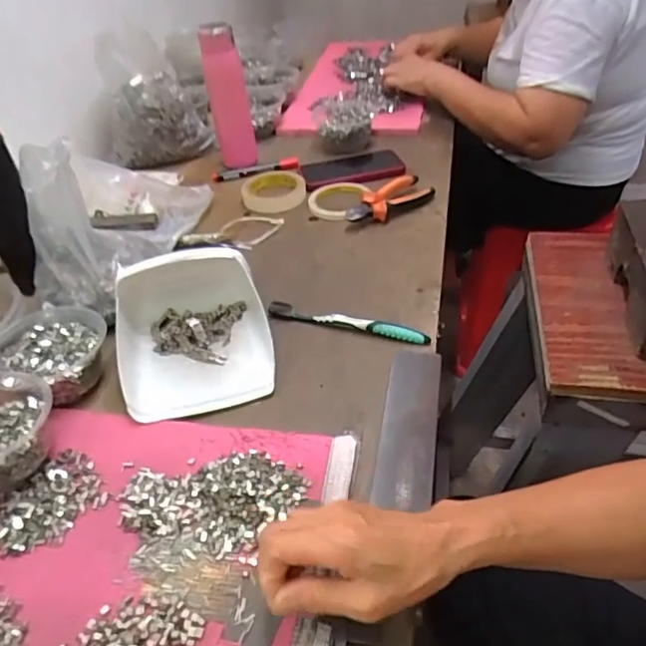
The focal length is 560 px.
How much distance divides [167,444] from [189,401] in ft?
0.175

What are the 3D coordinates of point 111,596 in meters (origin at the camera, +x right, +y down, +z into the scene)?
(-0.154, 0.200, 0.406)

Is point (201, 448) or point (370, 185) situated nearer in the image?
point (201, 448)

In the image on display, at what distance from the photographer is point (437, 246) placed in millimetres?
735

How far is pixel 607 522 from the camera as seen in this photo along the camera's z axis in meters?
0.367

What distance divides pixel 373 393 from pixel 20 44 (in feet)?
2.602

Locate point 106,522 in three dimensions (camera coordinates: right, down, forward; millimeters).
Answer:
(-176, 162, 451)

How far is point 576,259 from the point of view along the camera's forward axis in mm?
745

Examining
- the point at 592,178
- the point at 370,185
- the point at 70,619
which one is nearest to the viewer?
the point at 70,619

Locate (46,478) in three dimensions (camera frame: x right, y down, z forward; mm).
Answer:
(-240, 134, 482)

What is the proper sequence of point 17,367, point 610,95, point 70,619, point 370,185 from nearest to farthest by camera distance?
point 70,619 < point 17,367 < point 370,185 < point 610,95

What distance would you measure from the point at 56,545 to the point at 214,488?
5.13 inches

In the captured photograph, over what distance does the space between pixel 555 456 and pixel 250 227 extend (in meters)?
0.496

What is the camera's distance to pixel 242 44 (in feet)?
4.188

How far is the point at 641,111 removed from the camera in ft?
3.358

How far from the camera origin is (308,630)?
37.7 cm

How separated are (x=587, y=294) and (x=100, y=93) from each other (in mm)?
850

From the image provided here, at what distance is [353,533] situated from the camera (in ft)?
1.095

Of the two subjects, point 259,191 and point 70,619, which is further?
point 259,191

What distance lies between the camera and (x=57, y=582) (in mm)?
417

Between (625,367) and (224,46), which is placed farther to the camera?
(224,46)

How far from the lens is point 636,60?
959 millimetres

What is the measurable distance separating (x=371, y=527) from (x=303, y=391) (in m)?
0.229
